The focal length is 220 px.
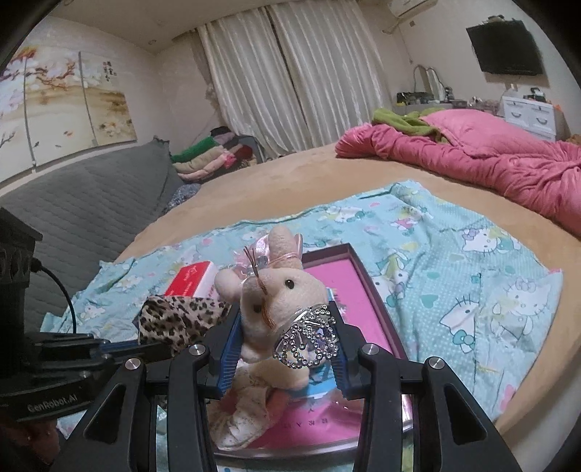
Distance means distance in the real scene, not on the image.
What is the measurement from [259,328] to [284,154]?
2905 mm

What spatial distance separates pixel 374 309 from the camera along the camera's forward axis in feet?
0.893

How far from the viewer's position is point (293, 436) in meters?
0.162

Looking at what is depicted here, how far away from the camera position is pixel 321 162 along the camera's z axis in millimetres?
1142

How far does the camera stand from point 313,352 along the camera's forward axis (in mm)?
87

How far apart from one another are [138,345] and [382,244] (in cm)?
38.8

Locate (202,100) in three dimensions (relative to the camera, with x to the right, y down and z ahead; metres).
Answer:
(-1.090, -1.927, 2.299)

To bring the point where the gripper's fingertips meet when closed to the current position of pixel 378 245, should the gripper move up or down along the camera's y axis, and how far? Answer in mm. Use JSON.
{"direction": "up", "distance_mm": 42}

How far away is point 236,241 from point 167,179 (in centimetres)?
141.0

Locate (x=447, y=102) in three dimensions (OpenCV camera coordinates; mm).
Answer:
(1891, -1720, 1693)

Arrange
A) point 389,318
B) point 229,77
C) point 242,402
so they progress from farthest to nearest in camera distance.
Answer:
point 229,77, point 389,318, point 242,402

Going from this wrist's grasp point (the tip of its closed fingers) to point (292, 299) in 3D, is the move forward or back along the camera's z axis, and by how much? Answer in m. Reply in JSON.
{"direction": "back", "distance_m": 0.031}

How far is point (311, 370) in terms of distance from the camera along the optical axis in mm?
226

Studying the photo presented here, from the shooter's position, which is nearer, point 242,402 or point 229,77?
point 242,402

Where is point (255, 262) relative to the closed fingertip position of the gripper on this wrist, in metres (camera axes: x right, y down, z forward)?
(-0.020, -0.028, 0.006)

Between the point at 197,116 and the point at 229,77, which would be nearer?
the point at 229,77

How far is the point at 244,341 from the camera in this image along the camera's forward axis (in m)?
0.105

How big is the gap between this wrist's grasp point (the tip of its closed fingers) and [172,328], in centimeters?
8.7

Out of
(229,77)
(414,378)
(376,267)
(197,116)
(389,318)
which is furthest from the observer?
(197,116)

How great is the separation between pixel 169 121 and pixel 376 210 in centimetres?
292.0

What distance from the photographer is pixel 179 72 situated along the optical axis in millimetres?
2043

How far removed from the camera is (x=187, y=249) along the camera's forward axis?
24.55 inches

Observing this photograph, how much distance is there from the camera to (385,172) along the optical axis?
74.1 centimetres

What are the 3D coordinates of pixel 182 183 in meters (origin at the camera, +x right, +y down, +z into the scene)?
(-0.935, -0.582, 1.815)

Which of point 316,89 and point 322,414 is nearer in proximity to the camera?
point 322,414

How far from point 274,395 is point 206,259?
1.441 ft

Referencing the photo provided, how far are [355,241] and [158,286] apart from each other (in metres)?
0.492
